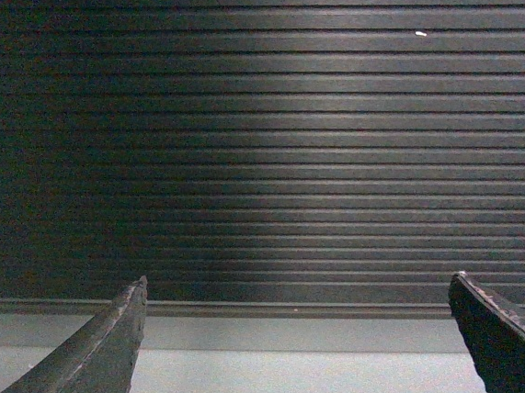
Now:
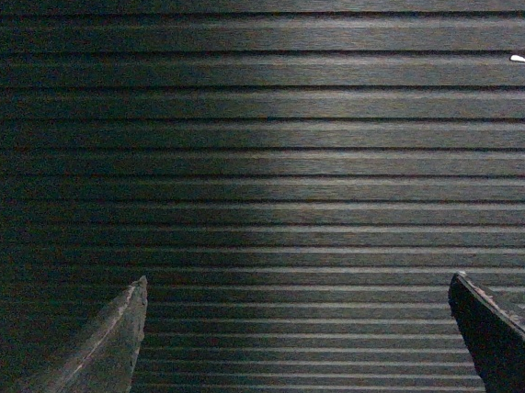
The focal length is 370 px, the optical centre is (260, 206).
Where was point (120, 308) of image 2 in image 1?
on the gripper
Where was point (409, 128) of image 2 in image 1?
[354, 99]
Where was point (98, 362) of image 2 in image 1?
on the gripper
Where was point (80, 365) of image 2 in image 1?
on the gripper
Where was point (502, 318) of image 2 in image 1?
on the gripper
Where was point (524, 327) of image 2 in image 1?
on the gripper
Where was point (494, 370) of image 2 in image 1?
on the gripper
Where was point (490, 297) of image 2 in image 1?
on the gripper
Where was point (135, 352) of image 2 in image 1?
on the gripper
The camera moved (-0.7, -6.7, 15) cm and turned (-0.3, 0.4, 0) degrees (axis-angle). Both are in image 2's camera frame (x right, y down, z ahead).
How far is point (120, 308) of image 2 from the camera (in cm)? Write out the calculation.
Same point in image 1: it moves with the camera, so can't triangulate
Depth by eye ≈ 8.6 cm
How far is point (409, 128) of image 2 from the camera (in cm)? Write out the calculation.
Same point in image 1: (354, 99)
Lens distortion: small
Corrected for the turn = (354, 99) rotated by (0.3, -0.4, 0) degrees = (351, 97)
Parallax in x = 351 - 409 = -58 px
Pixels from centre = 351 - 260 = 91 px
Depth = (focal length · move right - pixels from centre · move ahead) / parallax = (370 · (-0.7) - 91 · 15) / (-58) = (-259 - 1365) / (-58) = -1624 / (-58) = 28.0 cm
